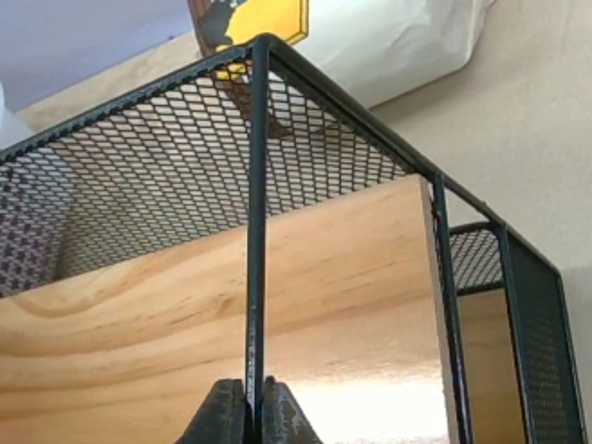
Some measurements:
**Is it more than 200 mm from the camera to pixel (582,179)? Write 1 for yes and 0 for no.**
1

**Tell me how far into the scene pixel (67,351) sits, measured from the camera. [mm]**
It's 276 mm away.

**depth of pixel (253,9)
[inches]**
The camera is 14.1 in from pixel (253,9).

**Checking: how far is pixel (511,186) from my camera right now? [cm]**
Pixel (511,186) sits about 37.3 cm away.

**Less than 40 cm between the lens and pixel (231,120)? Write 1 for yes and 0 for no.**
1

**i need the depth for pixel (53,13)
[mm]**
Maybe 529 mm.

